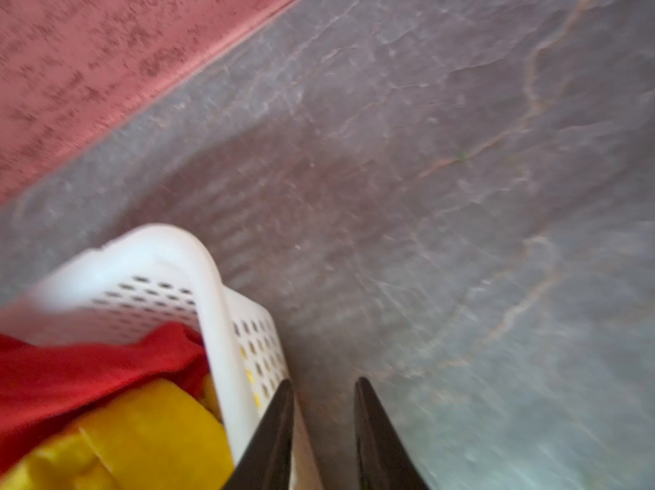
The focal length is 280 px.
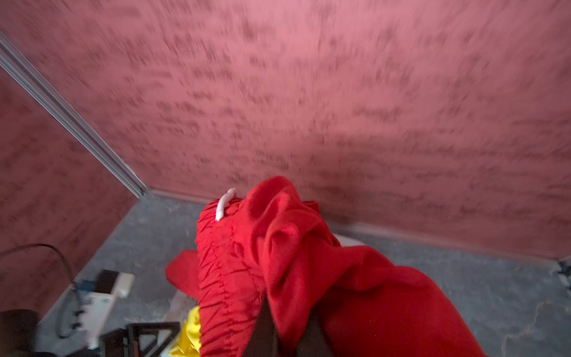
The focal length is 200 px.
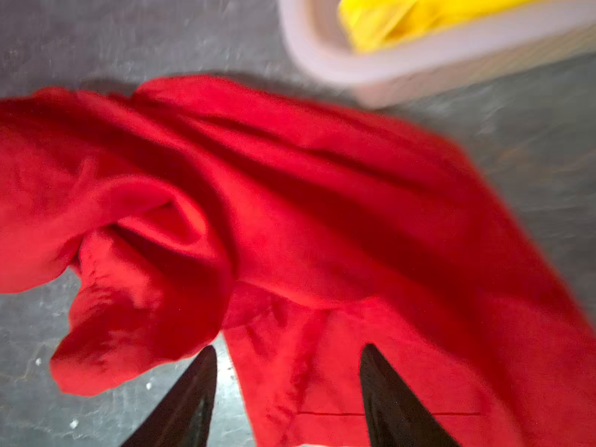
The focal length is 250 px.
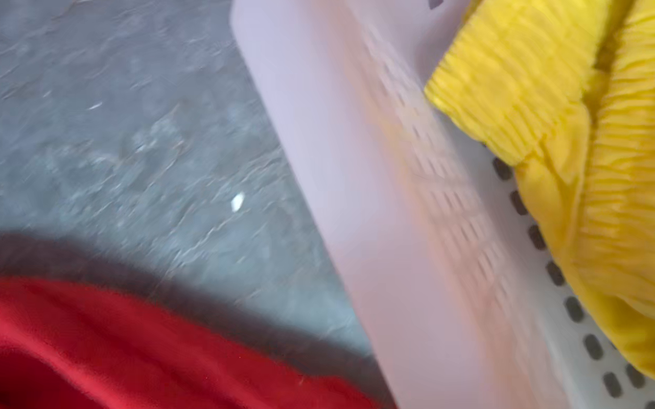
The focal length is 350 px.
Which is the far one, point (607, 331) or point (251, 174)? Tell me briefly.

I think point (251, 174).

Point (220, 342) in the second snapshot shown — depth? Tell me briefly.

Estimated at 9.1 cm.

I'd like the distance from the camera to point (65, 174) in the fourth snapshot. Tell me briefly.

Roughly 22.4 cm.

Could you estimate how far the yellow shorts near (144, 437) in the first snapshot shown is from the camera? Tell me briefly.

14.0 cm from the camera.

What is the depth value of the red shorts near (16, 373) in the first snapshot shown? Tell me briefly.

That's 11.4 cm.

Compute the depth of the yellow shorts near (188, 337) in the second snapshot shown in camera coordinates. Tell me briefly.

33.3 cm or so.

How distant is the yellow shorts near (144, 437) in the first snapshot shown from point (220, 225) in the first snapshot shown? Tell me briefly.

I get 14.8 cm.

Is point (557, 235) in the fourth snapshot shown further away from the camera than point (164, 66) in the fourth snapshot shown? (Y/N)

N

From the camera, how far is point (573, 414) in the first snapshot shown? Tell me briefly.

It's 15.1 cm away.

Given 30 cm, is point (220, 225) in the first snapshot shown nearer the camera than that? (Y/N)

Y

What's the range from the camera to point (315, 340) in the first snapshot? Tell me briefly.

The camera is 20.0 cm from point (315, 340) in the first snapshot.

